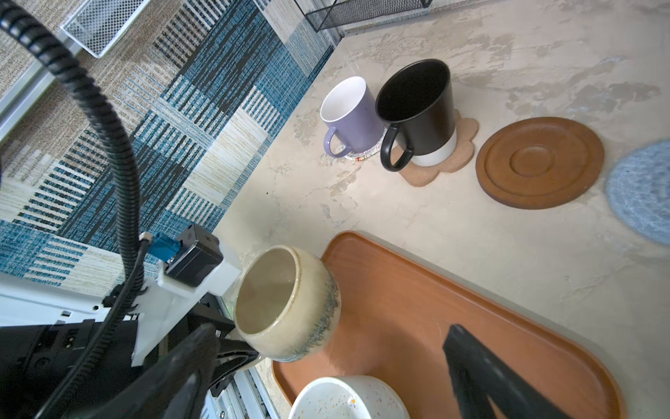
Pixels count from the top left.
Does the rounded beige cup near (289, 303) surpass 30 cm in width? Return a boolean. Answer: False
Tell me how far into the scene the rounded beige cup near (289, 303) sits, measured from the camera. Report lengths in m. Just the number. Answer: 0.202
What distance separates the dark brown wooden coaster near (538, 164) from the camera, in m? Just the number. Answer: 0.263
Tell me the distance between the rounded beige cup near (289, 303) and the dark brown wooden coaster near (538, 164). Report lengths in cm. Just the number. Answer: 29.9
